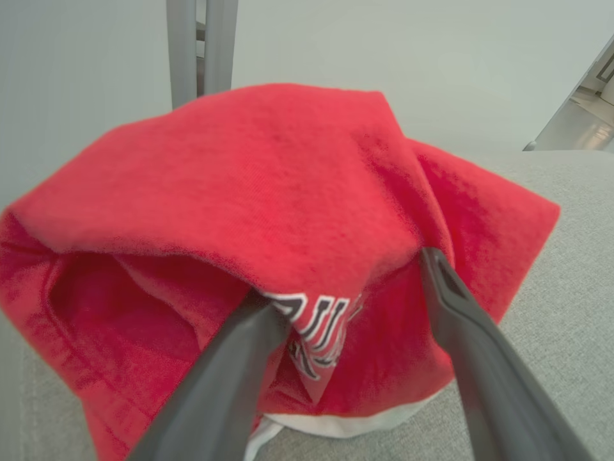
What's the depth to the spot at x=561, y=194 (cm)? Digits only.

34.2

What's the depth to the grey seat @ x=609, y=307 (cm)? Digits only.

21.4

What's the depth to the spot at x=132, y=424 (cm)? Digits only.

11.0

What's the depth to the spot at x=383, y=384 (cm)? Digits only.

11.6

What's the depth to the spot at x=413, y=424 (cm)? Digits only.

13.8

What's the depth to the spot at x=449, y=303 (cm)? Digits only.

7.6

